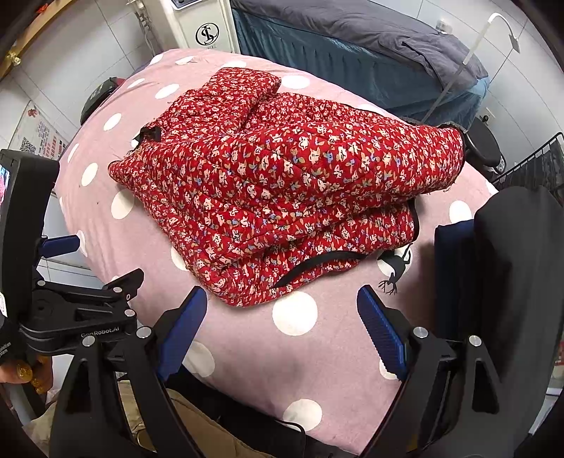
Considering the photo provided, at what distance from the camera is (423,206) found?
316 millimetres

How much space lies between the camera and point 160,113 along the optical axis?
42.7 centimetres

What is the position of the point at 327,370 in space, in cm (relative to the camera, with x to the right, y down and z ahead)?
(6.9, 20.5, 25.9)

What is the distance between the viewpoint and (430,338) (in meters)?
0.066

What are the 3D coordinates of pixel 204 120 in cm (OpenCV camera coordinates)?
(-14.2, -20.5, 35.2)

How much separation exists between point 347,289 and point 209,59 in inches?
27.61

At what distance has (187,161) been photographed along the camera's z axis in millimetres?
246

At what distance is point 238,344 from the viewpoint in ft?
0.932

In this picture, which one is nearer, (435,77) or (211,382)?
(211,382)

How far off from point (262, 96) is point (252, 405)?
0.559 meters

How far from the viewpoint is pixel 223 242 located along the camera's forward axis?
0.831 ft

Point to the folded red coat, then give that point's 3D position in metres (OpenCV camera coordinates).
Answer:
(268,197), at (-0.013, -0.035, 0.237)

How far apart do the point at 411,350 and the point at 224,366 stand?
0.980 ft

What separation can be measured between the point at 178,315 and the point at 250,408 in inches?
12.77

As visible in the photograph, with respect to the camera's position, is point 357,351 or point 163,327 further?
point 357,351

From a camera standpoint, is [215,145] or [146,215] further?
[146,215]

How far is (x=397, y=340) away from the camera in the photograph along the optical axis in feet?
0.230

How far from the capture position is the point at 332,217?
251 mm
